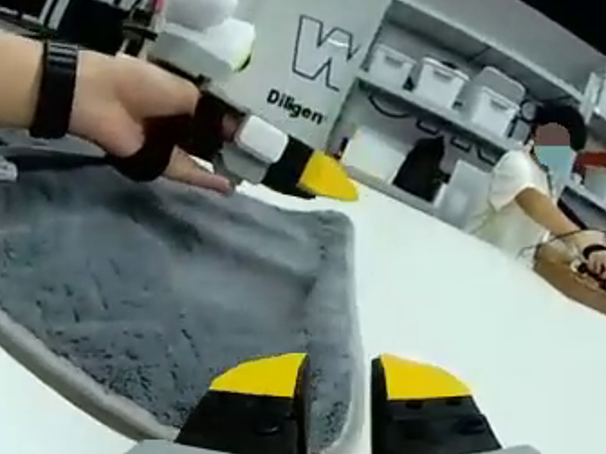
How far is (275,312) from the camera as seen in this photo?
0.21 metres

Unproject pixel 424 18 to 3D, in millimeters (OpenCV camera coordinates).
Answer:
(765, -1314, 2074)

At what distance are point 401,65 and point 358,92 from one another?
53.7 cm

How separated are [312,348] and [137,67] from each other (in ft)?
0.64

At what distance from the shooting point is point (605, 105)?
1.91m

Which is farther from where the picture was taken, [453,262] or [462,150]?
[462,150]

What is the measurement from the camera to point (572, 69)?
7.931ft

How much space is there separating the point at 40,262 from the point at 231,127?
0.15 metres

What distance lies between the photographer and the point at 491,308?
1.352 feet

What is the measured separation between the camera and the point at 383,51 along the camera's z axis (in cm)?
218.4

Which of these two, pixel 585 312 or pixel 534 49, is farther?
pixel 534 49

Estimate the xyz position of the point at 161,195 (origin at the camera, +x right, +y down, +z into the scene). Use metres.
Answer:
(-0.120, -0.024, 0.306)

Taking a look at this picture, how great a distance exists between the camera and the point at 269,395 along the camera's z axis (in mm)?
87

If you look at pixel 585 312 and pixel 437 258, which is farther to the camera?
pixel 585 312

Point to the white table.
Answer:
(527,330)

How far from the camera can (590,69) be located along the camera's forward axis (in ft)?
7.80

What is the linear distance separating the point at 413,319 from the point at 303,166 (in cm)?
15.3

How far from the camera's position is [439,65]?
200.1 centimetres
